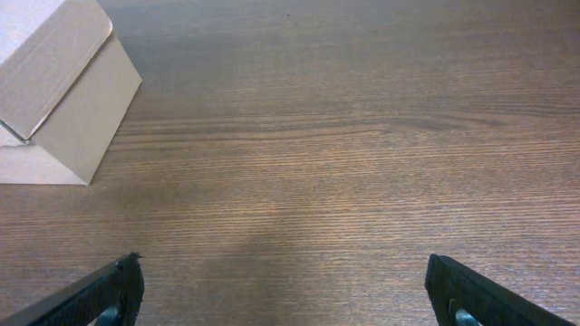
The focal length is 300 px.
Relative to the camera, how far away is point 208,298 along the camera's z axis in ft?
0.616

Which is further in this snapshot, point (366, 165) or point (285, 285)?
point (366, 165)

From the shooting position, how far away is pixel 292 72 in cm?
31.0

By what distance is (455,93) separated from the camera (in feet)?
0.904

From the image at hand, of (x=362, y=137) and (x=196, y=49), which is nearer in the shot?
(x=362, y=137)

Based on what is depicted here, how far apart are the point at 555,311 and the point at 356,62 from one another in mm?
254

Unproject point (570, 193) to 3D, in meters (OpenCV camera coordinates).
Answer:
(0.204, 0.023, 0.210)

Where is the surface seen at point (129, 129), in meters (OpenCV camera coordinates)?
(-0.152, -0.032, 0.281)

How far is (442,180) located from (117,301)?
22.1 centimetres

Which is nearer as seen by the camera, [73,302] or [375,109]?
[73,302]

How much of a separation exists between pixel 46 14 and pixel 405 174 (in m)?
0.286

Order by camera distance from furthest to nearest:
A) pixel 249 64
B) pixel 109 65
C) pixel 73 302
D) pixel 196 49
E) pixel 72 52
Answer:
pixel 196 49
pixel 249 64
pixel 109 65
pixel 72 52
pixel 73 302

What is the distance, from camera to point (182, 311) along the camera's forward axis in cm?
18.5

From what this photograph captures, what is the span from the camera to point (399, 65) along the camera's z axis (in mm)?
304

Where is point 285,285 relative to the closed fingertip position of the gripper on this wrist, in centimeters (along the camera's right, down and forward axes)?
(-0.1, 4.5, 9.4)

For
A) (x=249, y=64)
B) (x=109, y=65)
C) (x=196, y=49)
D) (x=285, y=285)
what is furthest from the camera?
(x=196, y=49)

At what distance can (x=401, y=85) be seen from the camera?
0.287 meters

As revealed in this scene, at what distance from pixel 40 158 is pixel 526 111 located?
396 millimetres

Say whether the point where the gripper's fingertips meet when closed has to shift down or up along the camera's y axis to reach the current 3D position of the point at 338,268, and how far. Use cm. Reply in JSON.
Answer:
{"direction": "down", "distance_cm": 3.5}

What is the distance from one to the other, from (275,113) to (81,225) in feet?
0.602

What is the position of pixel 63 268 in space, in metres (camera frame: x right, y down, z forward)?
(-0.158, 0.076, 0.206)

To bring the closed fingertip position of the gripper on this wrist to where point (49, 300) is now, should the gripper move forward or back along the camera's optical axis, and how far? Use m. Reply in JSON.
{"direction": "back", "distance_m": 0.031}

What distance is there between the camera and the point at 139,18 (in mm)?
403

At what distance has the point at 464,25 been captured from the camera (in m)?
0.336

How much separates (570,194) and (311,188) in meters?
0.186

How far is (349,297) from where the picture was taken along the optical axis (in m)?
0.182

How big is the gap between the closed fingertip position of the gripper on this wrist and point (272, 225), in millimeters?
119
